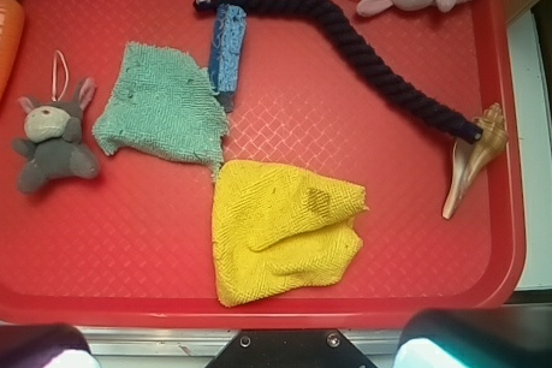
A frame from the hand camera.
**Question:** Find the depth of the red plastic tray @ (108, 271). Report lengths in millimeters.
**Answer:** around 292 millimeters

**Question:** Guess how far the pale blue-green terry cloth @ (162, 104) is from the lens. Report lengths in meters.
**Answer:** around 0.290 meters

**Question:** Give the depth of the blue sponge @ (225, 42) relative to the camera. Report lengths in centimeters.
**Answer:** around 28.6 centimeters

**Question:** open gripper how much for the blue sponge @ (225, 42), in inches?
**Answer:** around 0.9 inches

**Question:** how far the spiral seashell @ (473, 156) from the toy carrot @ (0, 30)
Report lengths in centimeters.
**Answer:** around 36.2 centimeters

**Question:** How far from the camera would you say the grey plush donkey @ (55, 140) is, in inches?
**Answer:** around 11.1 inches

